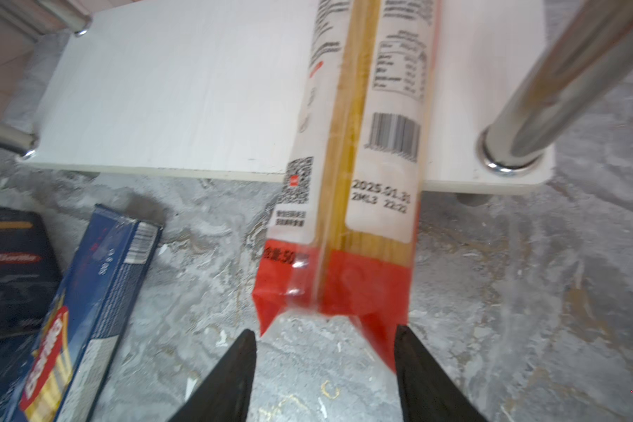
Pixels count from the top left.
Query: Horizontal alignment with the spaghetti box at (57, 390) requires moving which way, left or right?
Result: left
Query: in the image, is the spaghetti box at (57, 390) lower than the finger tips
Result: Yep.
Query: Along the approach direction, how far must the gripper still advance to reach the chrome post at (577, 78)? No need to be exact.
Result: About 2 cm.
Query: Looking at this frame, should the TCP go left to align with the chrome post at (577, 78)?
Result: Nope
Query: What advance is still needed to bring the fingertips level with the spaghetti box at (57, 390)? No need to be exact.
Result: That'd be 6 cm.
